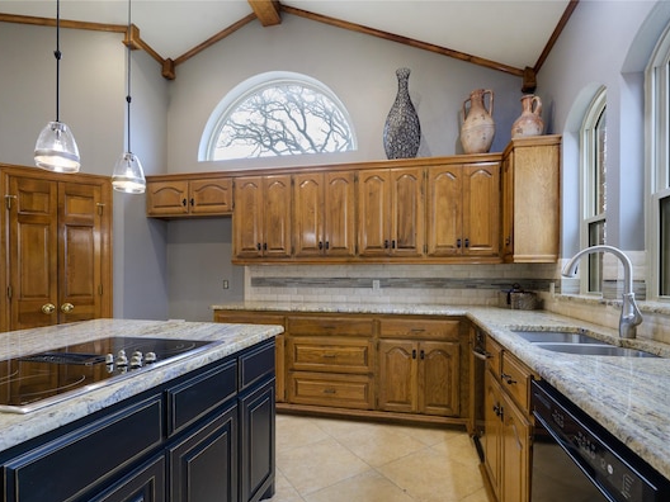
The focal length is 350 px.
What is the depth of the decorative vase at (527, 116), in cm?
281.8
